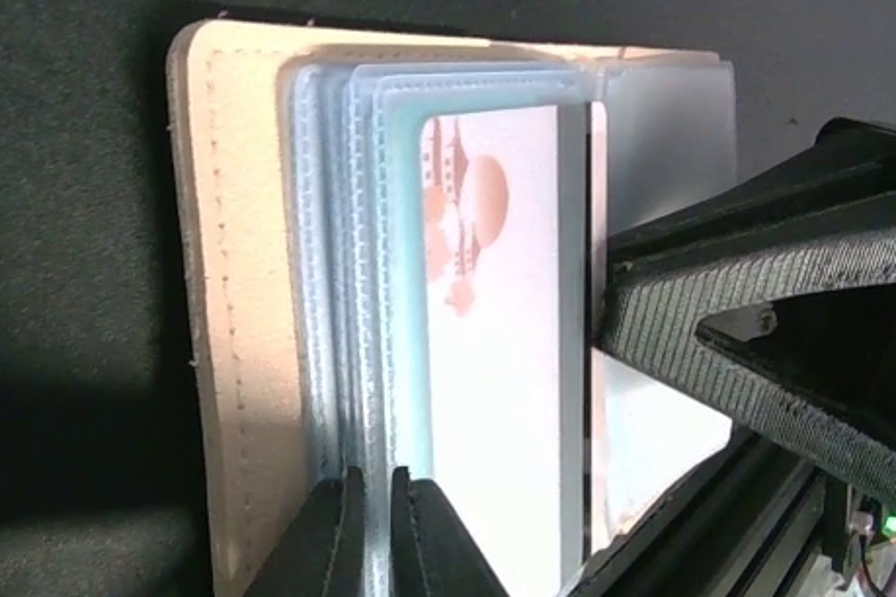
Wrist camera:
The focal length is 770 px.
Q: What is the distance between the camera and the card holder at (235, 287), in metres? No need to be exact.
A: Close to 0.09 m.
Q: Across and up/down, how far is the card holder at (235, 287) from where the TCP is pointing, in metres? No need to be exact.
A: I'd say 0.02 m to the left and 0.03 m up.
